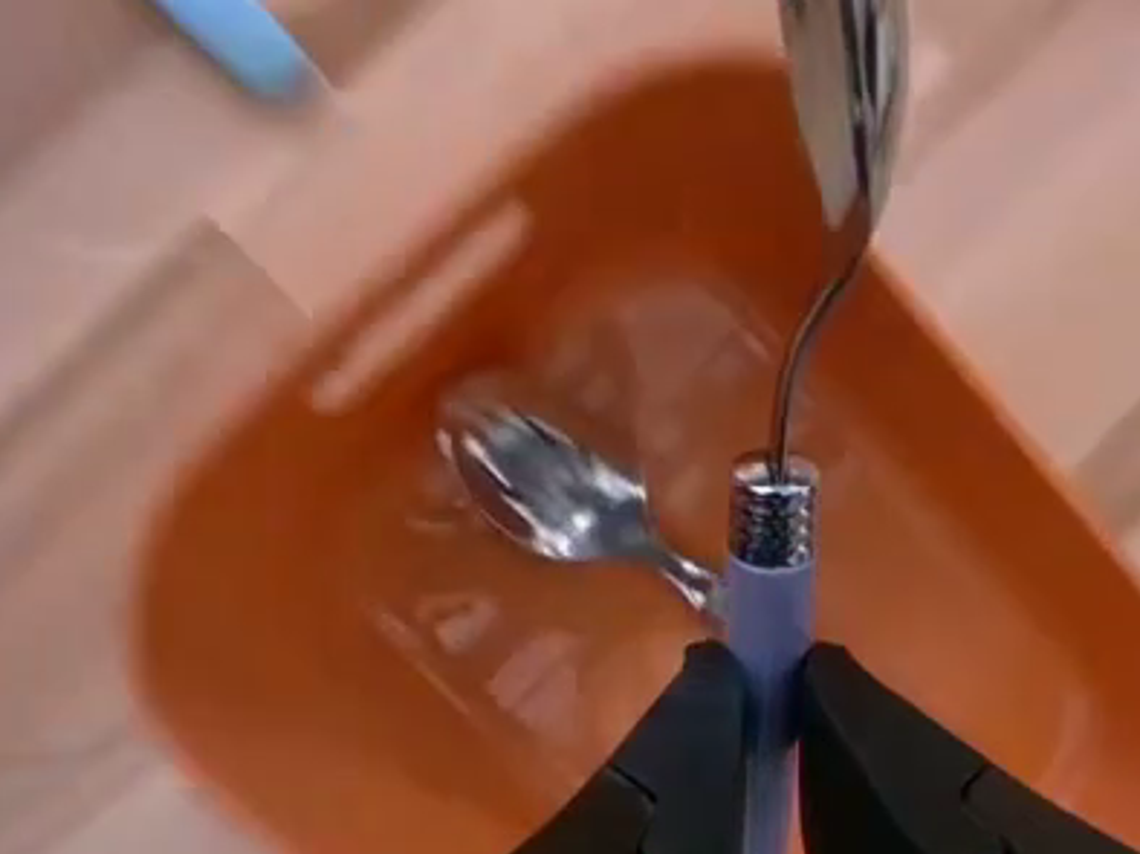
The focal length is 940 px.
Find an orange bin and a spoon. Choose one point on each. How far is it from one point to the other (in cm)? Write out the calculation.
Orange bin: at (403, 675), depth ≈ 21.0 cm
Spoon: at (551, 493), depth ≈ 20.4 cm
Difference across the image ≈ 5.3 cm
Depth difference = 21.0 - 20.4 = 0.6 cm
Distance = √(difference across the image² + depth difference²) = √(5.3² + 0.6²) = 5.3 cm
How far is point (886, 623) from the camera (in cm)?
22.8
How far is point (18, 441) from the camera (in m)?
0.197
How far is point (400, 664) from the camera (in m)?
0.210
